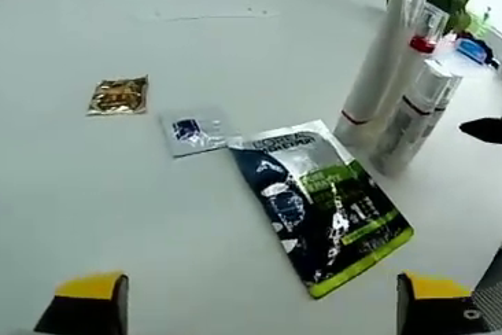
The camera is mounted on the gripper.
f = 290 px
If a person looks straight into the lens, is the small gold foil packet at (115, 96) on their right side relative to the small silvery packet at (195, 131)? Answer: Yes
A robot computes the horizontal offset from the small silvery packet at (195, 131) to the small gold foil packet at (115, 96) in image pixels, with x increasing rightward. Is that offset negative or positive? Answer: Negative
